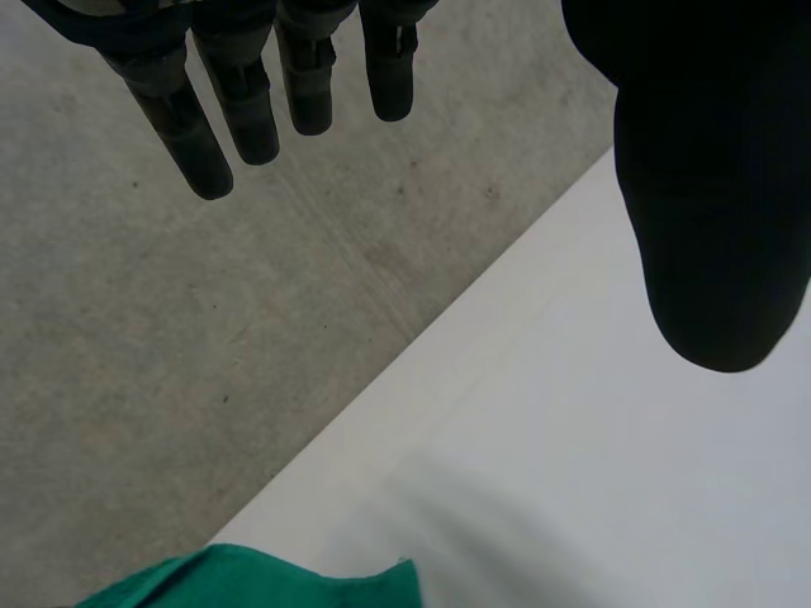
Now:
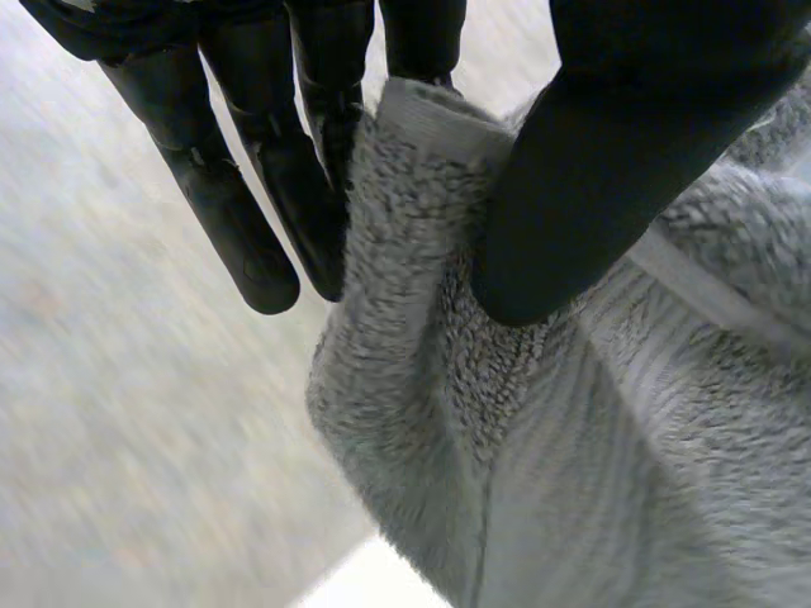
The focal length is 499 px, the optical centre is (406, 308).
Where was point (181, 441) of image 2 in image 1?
[135, 319]
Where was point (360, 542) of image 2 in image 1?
[332, 405]
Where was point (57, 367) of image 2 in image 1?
out of view
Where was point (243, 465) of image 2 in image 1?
[206, 340]
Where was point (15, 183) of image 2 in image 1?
out of view
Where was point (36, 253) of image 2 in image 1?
out of view
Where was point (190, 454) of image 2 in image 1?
[147, 332]
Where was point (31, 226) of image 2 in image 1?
out of view
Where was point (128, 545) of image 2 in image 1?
[95, 426]
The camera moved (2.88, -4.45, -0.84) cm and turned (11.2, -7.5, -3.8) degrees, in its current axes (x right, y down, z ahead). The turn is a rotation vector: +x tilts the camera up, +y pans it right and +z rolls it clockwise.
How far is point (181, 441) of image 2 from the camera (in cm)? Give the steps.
Match in image 1: (135, 319)
Lens distortion: small
With the camera's turn undone = (135, 319) rotated by (-11.2, 7.5, 3.8) degrees = (207, 399)
Disparity in y = 399 − 441 = -42 px
Pixels from centre = 399 − 308 = 91 px
Depth = (focal length × move down − pixels from centre × move ahead) ÷ disparity = (499 × (-4.45) − 91 × (-0.84)) ÷ (-42) = (-2220.55 − (-76.44)) ÷ (-42) = -2144.11 ÷ (-42) = 51.1 cm
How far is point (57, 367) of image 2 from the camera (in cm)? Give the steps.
Match in image 1: out of view, so can't triangulate
Depth by eye ≈ 47.1 cm
